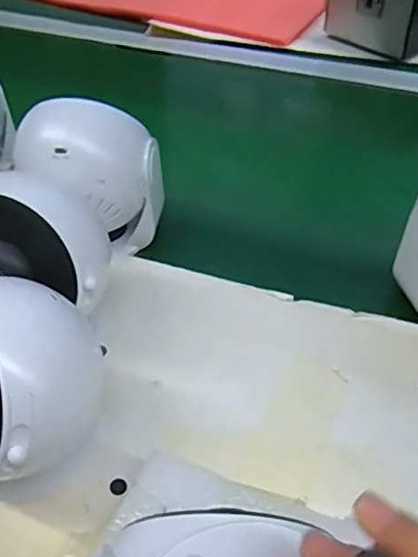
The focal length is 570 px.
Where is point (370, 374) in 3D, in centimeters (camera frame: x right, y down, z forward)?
(11.1, 6.7, 38.8)

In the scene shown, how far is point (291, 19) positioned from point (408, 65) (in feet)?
0.66

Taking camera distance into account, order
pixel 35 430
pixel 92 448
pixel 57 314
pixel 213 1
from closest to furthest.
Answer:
pixel 35 430
pixel 57 314
pixel 92 448
pixel 213 1

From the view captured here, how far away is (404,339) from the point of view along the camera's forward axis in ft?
1.32

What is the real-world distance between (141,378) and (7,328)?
0.13m

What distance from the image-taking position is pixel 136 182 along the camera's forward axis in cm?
43.6

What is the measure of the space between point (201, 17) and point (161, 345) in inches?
24.31

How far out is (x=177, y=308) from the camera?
16.70 inches

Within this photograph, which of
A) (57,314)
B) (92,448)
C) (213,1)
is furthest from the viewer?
(213,1)

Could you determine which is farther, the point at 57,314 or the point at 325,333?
the point at 325,333

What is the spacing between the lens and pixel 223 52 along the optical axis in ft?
2.41

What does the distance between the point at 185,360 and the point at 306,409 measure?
0.296ft

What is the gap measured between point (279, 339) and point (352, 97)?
34.23 inches

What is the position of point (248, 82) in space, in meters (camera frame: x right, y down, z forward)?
(0.075, -0.377, 1.154)

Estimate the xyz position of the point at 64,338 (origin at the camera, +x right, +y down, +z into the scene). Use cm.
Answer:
(-7.4, 3.1, 28.6)

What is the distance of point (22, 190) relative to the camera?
1.141ft

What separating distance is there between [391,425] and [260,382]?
0.09 metres

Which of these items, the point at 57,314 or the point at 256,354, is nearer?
the point at 57,314

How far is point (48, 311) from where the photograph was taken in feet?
0.96

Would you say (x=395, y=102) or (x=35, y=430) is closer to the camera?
(x=35, y=430)

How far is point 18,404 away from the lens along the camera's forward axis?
259 millimetres

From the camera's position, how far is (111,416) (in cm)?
36.3

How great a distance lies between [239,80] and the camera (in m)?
1.15
